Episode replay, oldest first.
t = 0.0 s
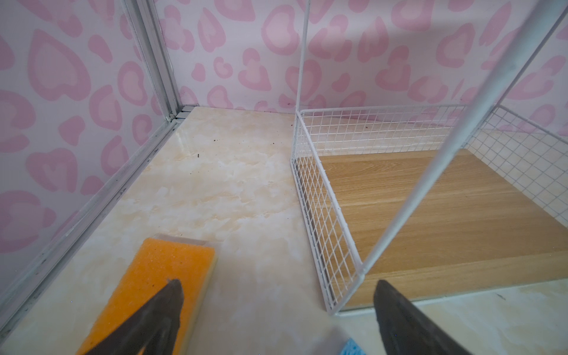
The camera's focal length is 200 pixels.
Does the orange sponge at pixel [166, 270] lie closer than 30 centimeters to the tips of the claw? Yep.
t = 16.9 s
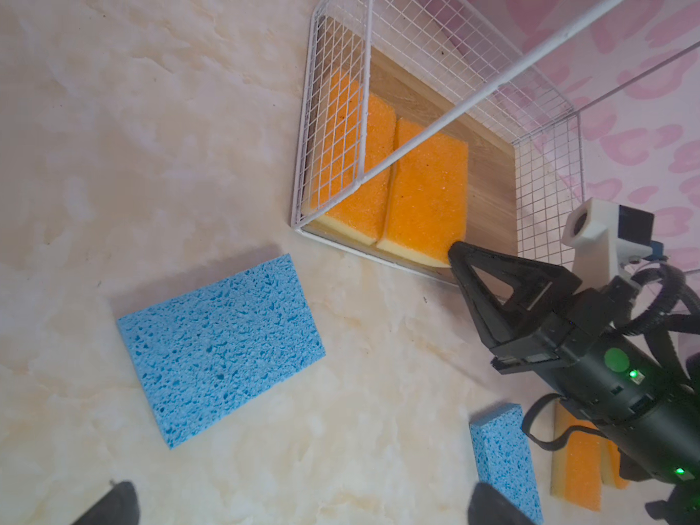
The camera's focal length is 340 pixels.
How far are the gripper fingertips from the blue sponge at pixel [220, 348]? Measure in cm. 13.5 centimeters.
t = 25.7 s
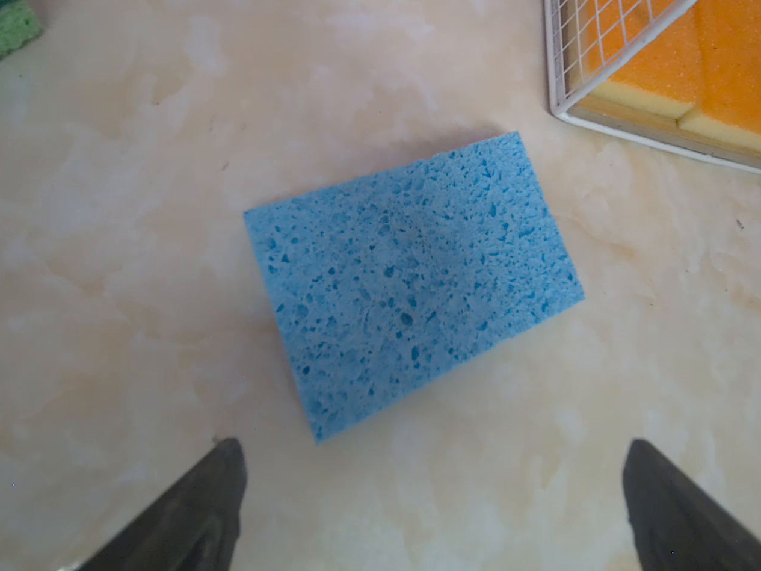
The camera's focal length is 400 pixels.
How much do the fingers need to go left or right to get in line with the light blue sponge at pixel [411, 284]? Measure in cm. Left: 0.6 centimeters.
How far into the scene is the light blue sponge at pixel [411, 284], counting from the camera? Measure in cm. 15.0 centimeters.
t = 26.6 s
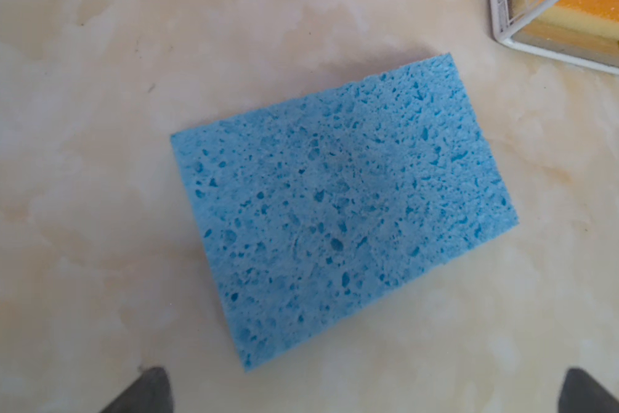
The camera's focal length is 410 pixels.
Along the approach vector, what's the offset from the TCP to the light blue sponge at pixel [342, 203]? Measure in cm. 6.7 centimeters.
